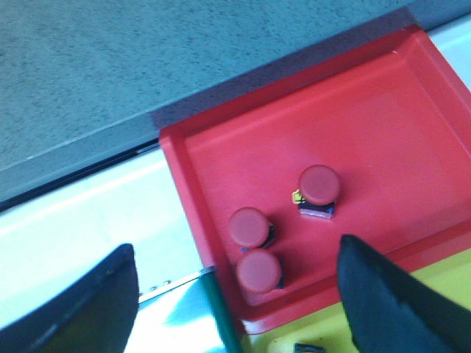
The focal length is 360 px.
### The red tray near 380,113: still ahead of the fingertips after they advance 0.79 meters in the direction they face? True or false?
False.

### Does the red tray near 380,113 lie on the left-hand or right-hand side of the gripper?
Right.

